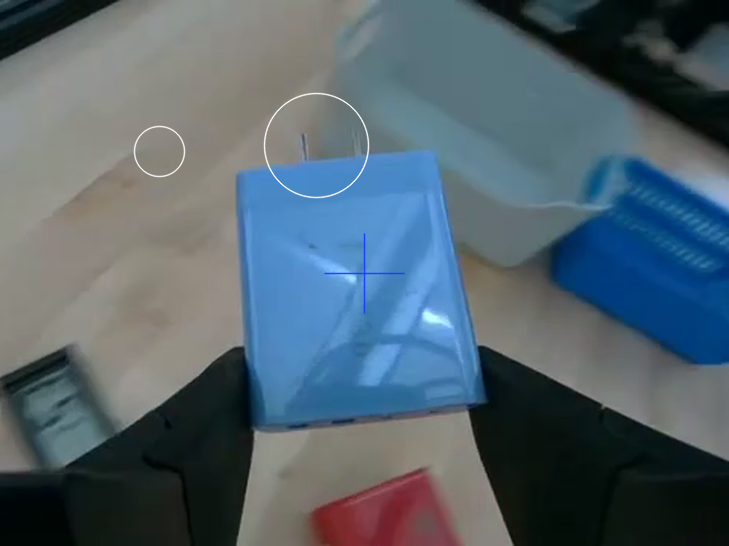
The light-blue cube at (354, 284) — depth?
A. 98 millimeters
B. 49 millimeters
A. 98 millimeters

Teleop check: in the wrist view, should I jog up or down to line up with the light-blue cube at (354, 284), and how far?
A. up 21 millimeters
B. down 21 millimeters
A. up 21 millimeters

